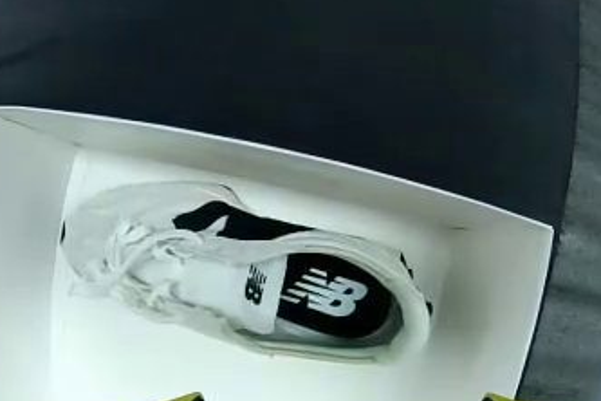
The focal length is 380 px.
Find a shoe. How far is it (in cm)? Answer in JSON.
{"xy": [266, 284], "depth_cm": 22.4}
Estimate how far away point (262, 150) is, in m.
0.179
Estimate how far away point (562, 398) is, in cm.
35.8
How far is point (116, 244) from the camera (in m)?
0.226
